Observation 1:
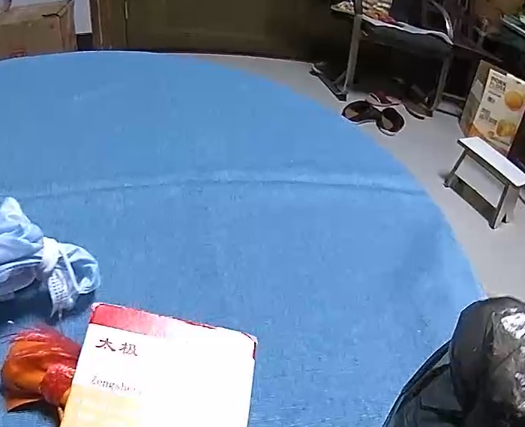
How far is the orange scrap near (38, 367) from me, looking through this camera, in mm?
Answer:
208 mm
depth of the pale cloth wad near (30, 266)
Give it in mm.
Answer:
237 mm
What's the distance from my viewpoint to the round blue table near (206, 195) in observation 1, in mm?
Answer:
394 mm
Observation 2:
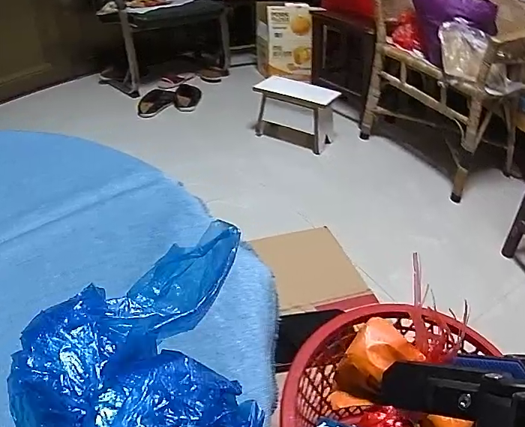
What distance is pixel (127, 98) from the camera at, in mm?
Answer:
2231 mm
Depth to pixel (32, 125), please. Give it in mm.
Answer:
2025 mm
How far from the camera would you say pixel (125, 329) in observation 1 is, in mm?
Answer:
110 mm
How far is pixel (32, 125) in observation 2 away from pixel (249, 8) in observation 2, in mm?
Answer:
1480 mm
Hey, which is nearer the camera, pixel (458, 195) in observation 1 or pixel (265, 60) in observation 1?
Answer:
pixel (458, 195) in observation 1
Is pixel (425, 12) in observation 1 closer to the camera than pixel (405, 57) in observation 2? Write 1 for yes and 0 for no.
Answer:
0
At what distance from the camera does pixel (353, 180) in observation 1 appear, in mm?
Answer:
457 mm
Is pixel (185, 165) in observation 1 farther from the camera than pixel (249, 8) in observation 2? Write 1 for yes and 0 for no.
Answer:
0
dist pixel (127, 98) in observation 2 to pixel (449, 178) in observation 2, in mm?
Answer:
1533 mm
